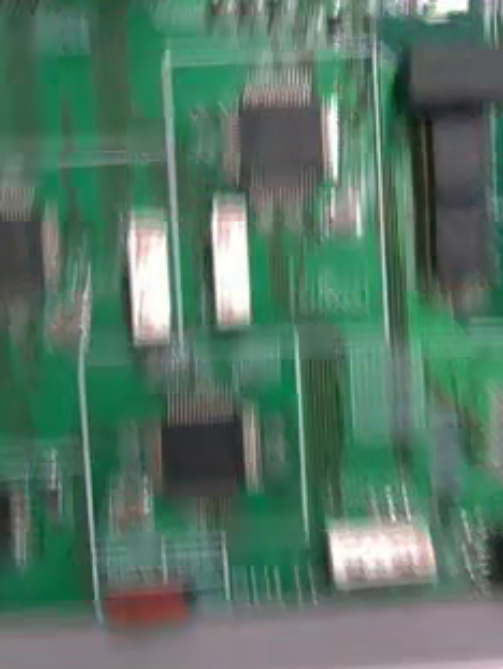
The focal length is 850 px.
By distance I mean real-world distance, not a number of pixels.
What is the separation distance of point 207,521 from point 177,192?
0.130ft

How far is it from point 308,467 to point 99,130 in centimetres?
4.7

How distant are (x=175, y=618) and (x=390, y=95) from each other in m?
0.067

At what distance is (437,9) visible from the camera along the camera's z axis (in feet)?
0.337

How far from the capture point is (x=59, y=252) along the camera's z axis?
0.336 ft

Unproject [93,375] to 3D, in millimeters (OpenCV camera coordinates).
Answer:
(-19, 5, 102)

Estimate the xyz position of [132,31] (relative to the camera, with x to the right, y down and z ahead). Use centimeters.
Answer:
(-1.4, -3.5, 10.3)

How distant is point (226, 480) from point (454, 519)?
2.8cm

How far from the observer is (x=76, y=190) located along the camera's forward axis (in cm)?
10.3

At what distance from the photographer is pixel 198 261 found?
0.102 metres

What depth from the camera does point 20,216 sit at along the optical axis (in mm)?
103

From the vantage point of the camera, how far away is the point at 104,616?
0.101m

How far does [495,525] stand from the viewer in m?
0.102

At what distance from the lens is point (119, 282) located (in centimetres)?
10.2

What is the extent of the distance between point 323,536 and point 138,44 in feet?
0.205

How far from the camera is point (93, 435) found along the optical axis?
0.334 ft

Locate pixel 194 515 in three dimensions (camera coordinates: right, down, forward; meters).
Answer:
(-0.007, 0.022, 0.102)
